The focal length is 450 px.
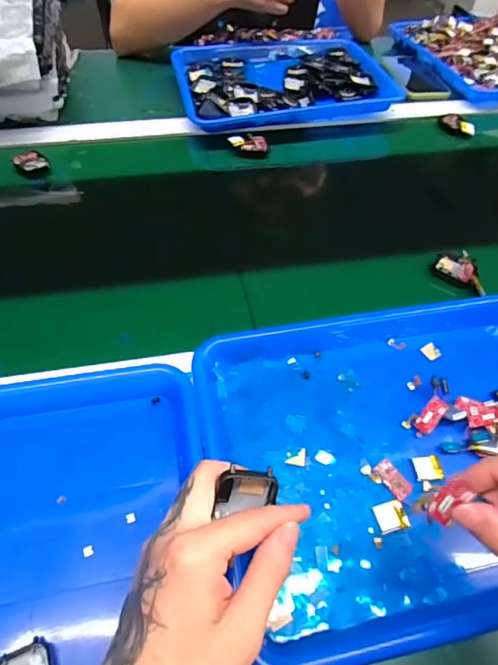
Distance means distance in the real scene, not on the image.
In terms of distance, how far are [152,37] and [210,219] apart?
1.193 ft

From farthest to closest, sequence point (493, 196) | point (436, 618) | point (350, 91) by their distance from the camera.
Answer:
point (493, 196)
point (350, 91)
point (436, 618)

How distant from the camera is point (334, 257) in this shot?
174.6cm

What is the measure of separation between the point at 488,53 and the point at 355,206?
89.0 centimetres

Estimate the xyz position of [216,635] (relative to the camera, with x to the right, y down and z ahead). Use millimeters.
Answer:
(-15, 141, 209)

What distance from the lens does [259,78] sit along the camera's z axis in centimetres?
76.4

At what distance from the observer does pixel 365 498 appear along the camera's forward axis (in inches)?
13.40

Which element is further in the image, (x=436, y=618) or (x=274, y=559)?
(x=436, y=618)

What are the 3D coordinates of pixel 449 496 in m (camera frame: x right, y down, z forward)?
(0.111, 0.091, 0.248)

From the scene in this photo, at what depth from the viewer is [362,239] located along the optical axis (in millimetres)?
1733

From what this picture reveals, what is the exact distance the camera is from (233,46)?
75.6cm

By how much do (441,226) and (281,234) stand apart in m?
0.729

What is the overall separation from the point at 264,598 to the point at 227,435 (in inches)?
5.82

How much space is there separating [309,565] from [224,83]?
0.649 m

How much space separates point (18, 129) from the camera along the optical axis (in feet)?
2.170

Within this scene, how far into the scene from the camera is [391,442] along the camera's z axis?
0.368 m

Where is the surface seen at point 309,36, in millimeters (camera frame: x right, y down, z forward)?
(110, -543, 824)

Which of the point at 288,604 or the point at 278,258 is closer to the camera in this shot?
the point at 288,604

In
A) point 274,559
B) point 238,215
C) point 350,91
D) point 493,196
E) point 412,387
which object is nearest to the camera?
point 274,559

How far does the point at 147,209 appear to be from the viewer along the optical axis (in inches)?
37.90

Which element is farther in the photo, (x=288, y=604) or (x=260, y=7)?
(x=260, y=7)

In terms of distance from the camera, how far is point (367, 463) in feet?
1.163

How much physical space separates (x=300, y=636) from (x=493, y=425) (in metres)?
0.225
